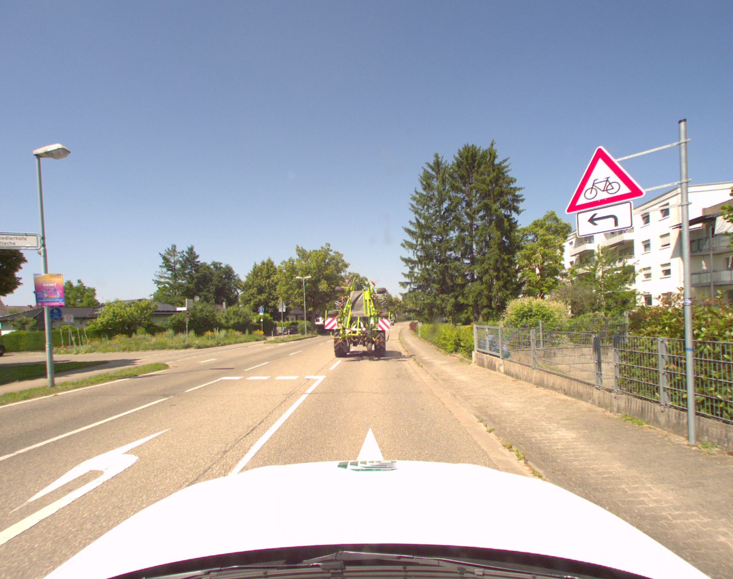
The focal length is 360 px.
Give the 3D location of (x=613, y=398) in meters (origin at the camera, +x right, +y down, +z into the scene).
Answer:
(3.73, 1.63, 5.39)

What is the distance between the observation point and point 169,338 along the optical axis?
28.1 metres

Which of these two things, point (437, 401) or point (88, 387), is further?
point (88, 387)

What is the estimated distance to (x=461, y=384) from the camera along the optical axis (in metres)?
8.55

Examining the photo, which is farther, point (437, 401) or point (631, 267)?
point (631, 267)

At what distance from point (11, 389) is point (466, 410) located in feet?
44.0

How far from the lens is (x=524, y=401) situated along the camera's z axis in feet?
21.3

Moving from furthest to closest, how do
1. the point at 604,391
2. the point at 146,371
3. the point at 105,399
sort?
the point at 146,371, the point at 105,399, the point at 604,391

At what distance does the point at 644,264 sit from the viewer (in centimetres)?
3843

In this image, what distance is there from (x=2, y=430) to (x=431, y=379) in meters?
8.50

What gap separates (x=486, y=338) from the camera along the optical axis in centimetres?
1085

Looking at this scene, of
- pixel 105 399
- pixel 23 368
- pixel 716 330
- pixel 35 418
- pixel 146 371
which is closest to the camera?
pixel 716 330

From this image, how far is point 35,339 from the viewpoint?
3562 centimetres

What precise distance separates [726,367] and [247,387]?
8.50 meters

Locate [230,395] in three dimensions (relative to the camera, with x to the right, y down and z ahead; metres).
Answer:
(-2.95, 2.28, 7.67)

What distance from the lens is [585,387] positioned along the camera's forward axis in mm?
6104

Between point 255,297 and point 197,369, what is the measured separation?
4671 cm

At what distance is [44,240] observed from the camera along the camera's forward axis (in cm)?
966

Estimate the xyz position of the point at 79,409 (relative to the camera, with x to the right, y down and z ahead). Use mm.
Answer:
(-5399, 2219, 6587)

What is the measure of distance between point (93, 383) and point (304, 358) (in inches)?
319

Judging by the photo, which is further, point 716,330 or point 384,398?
point 384,398

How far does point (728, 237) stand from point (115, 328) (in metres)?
45.4

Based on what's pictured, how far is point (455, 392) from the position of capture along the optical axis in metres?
7.64
